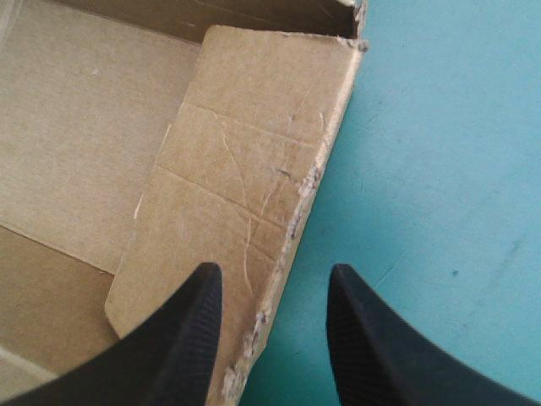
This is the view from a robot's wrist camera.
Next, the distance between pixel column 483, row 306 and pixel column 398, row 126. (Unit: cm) Around 12.3 cm
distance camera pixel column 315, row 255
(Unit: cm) Around 28.0 cm
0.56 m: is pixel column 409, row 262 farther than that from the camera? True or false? False
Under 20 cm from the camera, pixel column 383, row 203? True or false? False
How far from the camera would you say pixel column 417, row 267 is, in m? Around 0.267 m
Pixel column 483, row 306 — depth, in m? Around 0.258 m
